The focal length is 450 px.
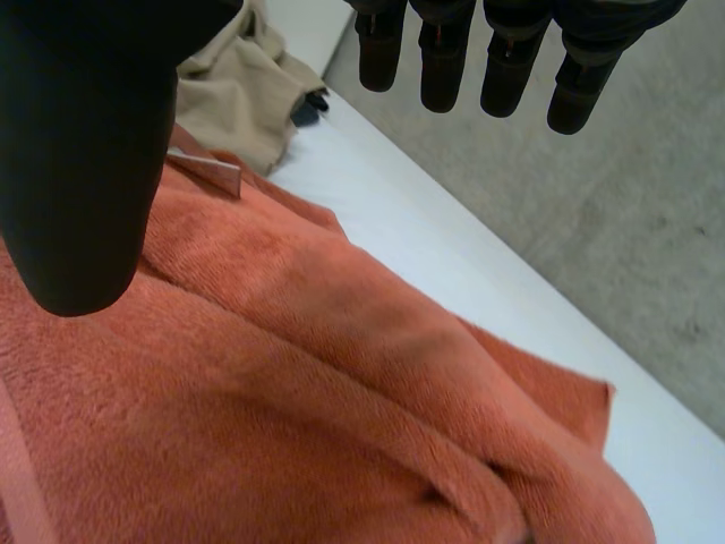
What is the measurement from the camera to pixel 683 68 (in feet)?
1.724

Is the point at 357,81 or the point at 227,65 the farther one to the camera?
the point at 357,81

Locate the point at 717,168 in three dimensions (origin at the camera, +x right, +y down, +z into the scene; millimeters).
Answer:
(414, -115, 509)

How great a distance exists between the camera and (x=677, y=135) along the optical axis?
53.2cm

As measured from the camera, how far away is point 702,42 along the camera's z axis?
0.512 meters

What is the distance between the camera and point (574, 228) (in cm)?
61.8

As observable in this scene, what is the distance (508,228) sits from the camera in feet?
2.235

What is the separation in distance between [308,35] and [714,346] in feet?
2.699

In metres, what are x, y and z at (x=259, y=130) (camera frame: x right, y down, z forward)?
(-0.098, -0.137, 0.446)

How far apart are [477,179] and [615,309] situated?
27.8 centimetres

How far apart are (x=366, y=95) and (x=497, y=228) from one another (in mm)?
376

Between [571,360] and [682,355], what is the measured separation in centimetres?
18.6

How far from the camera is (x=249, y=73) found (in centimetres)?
46.2

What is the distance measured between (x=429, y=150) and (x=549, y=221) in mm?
242

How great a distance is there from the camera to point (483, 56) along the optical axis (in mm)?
698

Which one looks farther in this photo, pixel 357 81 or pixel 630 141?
pixel 357 81

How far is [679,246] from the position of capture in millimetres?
537

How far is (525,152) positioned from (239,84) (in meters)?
0.420

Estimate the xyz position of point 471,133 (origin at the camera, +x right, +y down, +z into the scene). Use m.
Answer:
(0.182, -0.217, 0.717)

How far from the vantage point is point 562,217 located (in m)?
0.628
